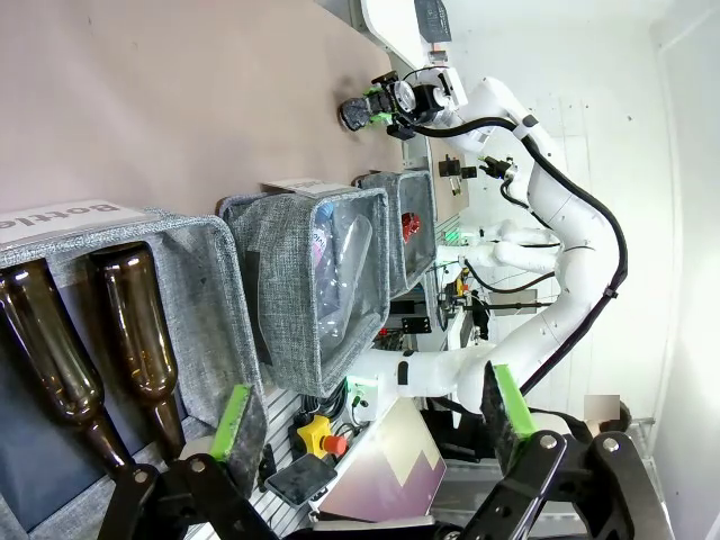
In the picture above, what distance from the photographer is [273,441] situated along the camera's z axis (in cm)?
72.0

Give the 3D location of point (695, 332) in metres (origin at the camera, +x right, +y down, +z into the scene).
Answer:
(2.991, 0.502, 2.737)

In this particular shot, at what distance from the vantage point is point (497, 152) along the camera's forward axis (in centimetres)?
327.8

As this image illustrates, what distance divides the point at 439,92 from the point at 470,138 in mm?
143

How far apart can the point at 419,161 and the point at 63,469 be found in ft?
5.937

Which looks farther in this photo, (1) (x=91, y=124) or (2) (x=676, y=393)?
(2) (x=676, y=393)

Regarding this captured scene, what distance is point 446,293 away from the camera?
219.5 centimetres

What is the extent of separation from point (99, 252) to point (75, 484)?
0.605 ft

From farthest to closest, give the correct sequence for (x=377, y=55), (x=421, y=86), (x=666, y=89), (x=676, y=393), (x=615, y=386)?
1. (x=615, y=386)
2. (x=676, y=393)
3. (x=666, y=89)
4. (x=377, y=55)
5. (x=421, y=86)

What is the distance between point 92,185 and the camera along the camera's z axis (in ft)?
0.910

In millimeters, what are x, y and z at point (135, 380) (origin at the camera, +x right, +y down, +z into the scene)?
(-176, 82, 279)

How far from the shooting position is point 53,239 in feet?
0.580

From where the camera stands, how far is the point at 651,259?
3.040 metres

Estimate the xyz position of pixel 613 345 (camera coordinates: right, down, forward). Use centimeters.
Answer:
(249.8, 68.8, 345.3)

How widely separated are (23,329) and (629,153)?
3.794m

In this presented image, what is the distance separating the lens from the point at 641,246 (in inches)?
119.96

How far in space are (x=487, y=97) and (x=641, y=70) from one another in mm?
3068

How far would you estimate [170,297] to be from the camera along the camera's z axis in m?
0.349

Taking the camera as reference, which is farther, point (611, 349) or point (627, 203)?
point (611, 349)

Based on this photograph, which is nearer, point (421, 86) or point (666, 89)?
point (421, 86)

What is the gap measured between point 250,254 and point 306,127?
0.951 ft

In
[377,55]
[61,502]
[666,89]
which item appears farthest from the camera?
[666,89]

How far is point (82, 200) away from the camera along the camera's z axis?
270 millimetres
